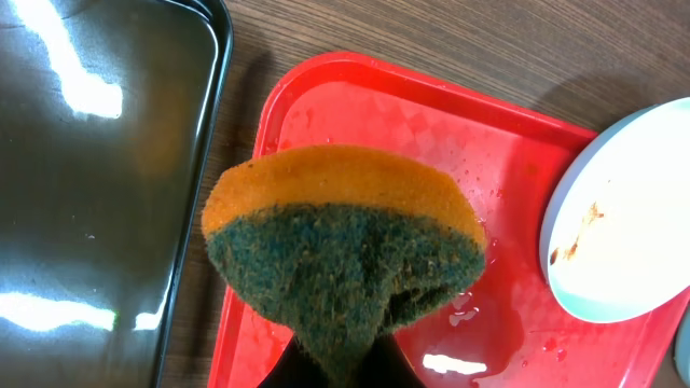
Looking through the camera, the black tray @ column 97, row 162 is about 18 cm away.
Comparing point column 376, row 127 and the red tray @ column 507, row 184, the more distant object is the red tray @ column 507, row 184.
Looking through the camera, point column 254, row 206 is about 7 cm away.
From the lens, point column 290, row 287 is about 7 cm away.
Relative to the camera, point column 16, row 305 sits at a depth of 19 cm.
